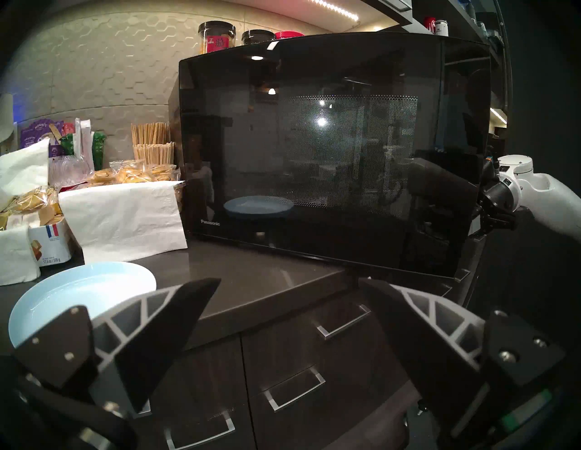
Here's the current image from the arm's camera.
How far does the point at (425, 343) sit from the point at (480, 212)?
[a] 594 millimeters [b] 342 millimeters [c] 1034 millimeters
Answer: [b] 342 millimeters
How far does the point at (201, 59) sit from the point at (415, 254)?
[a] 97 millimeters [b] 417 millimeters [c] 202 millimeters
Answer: [b] 417 millimeters
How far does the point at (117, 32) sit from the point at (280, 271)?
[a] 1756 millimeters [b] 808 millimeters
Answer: [b] 808 millimeters
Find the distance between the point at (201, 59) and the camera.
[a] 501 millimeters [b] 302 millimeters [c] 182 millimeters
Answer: [b] 302 millimeters
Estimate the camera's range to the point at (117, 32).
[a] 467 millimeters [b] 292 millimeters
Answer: [a] 467 millimeters
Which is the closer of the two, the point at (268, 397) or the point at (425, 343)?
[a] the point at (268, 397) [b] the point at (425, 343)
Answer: [b] the point at (425, 343)
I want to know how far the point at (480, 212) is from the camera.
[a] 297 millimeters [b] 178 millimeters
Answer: [a] 297 millimeters
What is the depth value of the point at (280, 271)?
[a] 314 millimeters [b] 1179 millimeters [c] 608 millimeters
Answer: [a] 314 millimeters
